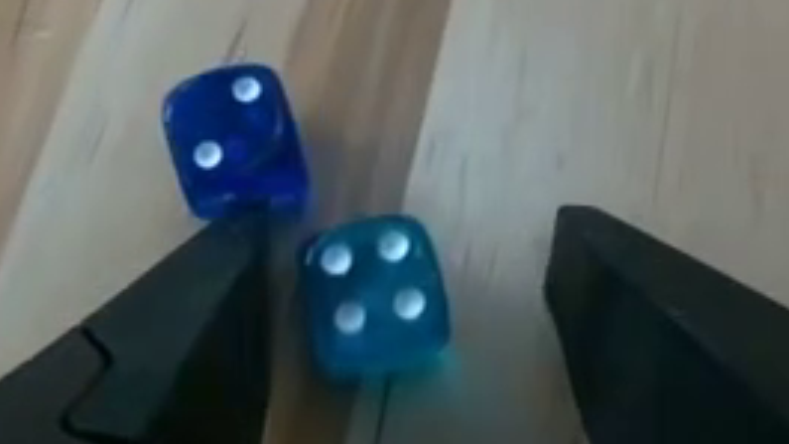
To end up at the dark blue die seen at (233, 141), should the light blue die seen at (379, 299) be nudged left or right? Left
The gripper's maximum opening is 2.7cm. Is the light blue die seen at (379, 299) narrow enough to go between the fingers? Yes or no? Yes
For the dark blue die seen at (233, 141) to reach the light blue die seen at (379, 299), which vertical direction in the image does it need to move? Down
